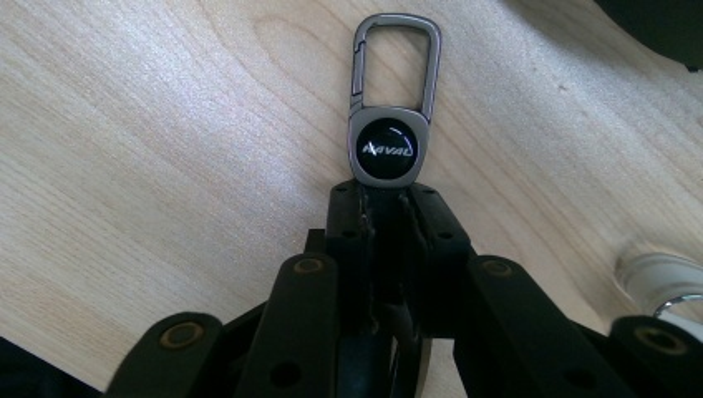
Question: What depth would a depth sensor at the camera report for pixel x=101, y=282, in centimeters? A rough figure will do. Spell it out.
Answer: twelve centimetres

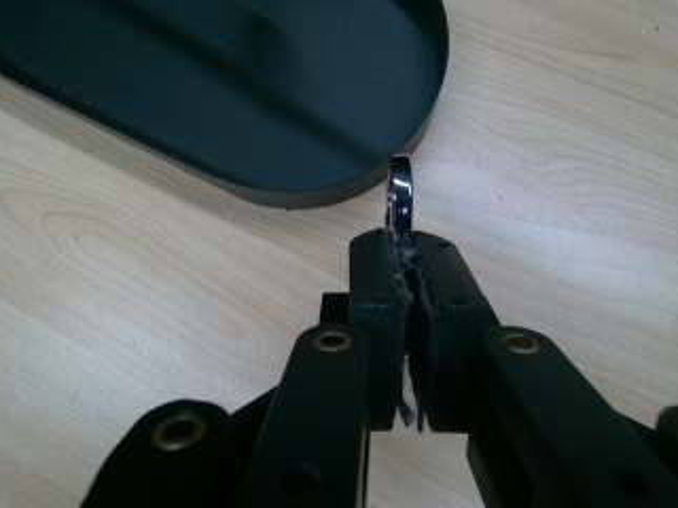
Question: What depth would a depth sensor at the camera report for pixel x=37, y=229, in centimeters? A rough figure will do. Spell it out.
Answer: twenty-five centimetres

